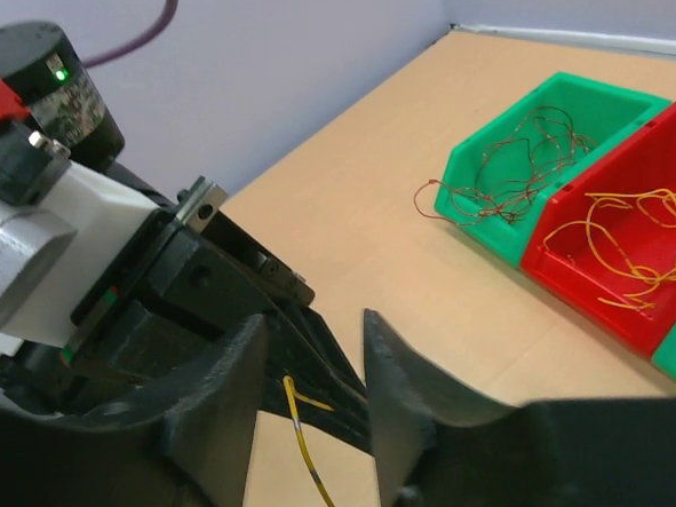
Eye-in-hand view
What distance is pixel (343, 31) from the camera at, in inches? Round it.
30 inches

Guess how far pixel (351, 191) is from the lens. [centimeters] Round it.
61 centimeters

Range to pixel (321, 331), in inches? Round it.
9 inches

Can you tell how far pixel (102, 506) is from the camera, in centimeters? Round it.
5 centimeters

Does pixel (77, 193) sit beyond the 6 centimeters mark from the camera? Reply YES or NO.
YES

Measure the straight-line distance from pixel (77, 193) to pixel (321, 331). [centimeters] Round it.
13 centimeters

